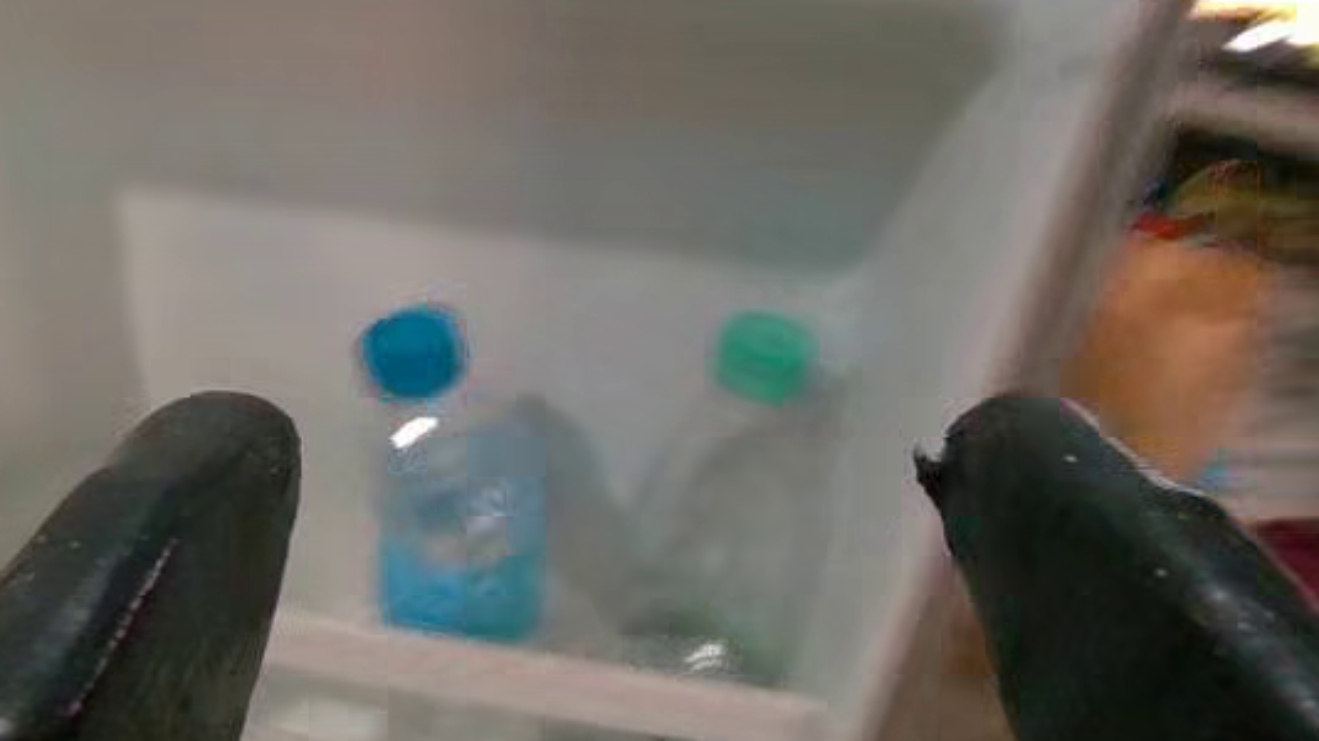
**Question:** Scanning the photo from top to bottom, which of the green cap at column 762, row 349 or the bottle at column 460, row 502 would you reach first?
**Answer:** the green cap

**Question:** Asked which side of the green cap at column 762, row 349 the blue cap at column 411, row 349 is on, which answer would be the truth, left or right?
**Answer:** left

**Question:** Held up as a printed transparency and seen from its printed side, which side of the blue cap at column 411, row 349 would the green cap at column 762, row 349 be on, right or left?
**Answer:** right

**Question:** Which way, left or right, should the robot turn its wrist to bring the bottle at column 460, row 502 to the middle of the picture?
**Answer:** left

